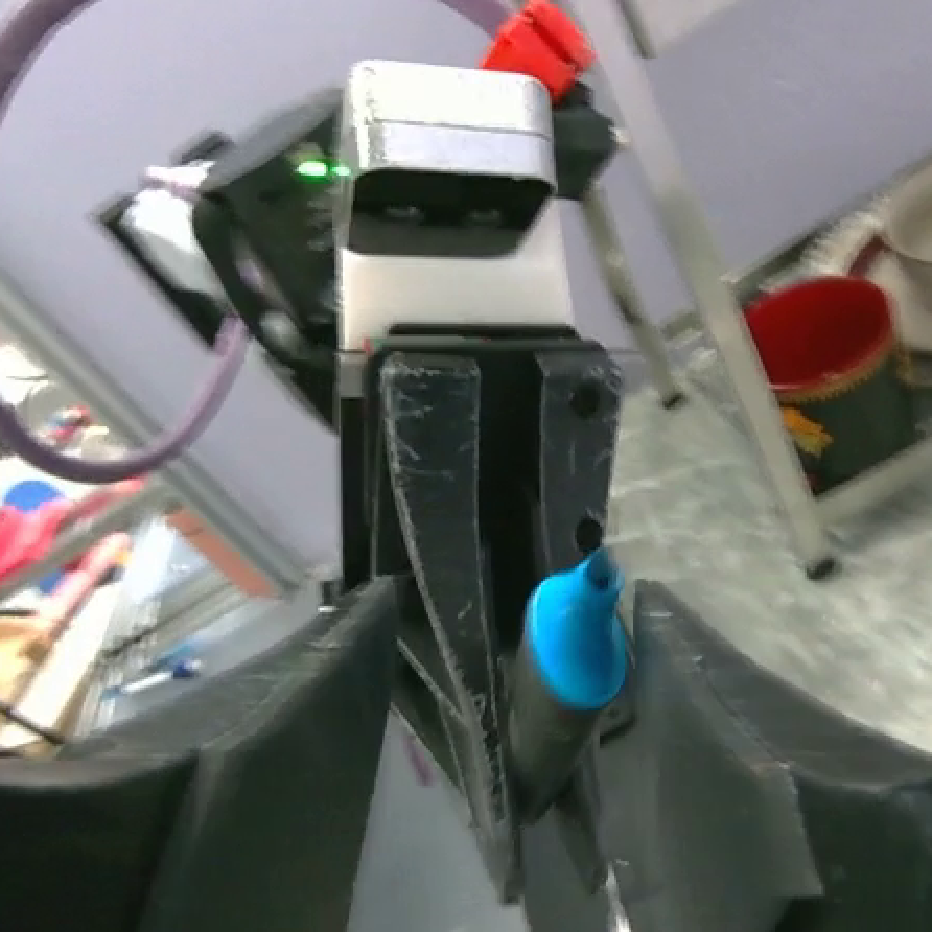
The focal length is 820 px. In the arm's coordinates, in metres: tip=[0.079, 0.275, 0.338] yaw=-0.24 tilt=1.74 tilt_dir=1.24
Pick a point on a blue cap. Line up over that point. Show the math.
Blue cap: pixel (573, 627)
Going straight down, the gripper lands at: (514, 603)
Offset right in the image ≈ 0.013 m
Offset up in the image ≈ -0.012 m
Image right, in the arm's axes = (cos(yaw), sin(yaw)) = (cos(-0.24), sin(-0.24)) = (0.971, -0.238)
Image up, in the arm's axes = (-sin(yaw), cos(yaw)) = (0.238, 0.971)
Move = offset right × image right + offset up × image up = 0.013 × (0.971, -0.238) + (-0.012) × (0.238, 0.971) = (0.010, -0.015) m
New position = tip + move = (0.079, 0.275) + (0.010, -0.015) = (0.089, 0.260) m
Distance to move = √(0.010² + (-0.015)²) = 0.018 m
Lined up before the move (within 0.02 m)? 0.018 < 0.02, so yes
